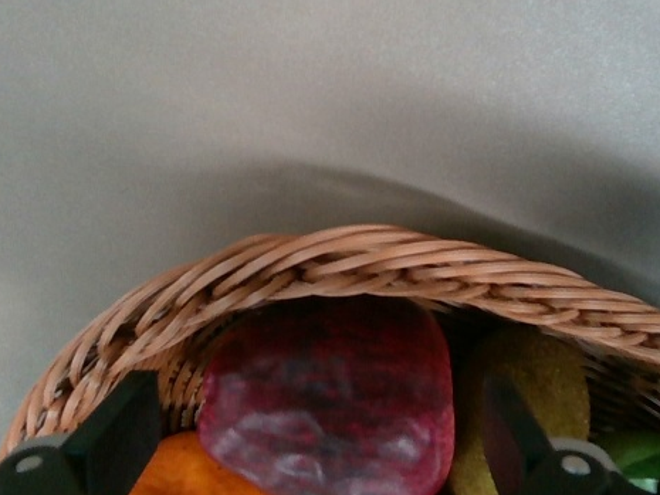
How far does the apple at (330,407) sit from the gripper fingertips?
Approximately 1.1 cm

